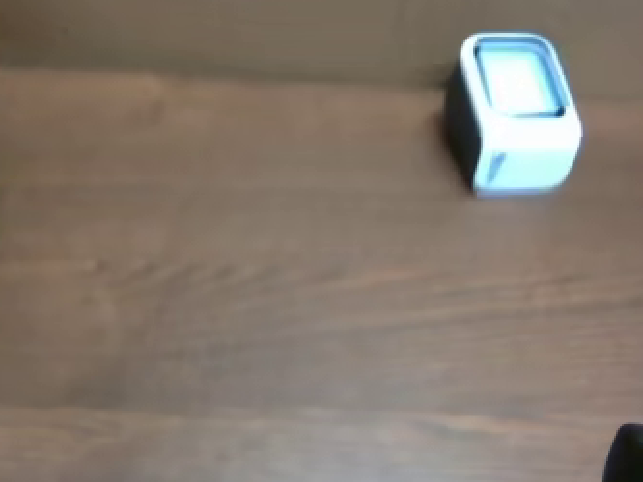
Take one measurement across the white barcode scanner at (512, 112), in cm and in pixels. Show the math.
Physical span: about 14.3 cm
Opposite edges: (507, 33), (518, 193)
Span in pixels = sqrt((518 - 507)^2 + (193 - 33)^2) = 160 px
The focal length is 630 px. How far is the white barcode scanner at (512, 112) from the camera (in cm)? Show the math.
Depth = focal length * physical span / span in pixels = 630 * 14.3 / 160 = 56.3 cm
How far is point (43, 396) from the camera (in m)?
0.390
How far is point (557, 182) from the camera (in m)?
0.549
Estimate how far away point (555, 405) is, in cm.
41.3
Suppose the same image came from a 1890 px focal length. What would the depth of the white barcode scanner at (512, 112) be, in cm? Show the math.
Depth = focal length * physical span / span in pixels = 1890 * 14.3 / 160 = 168.9 cm
